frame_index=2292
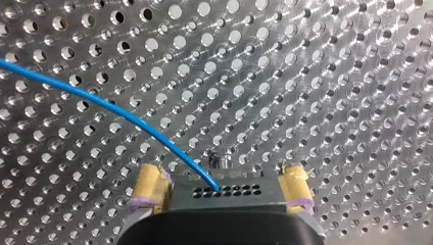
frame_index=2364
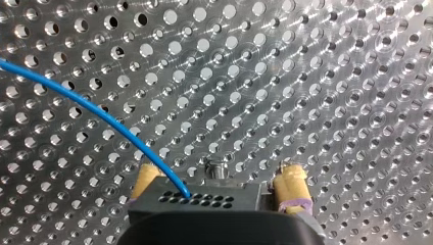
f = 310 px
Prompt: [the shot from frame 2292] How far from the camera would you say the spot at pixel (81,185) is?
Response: 11.1 inches

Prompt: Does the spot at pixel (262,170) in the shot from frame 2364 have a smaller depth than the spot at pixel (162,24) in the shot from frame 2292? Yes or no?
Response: no

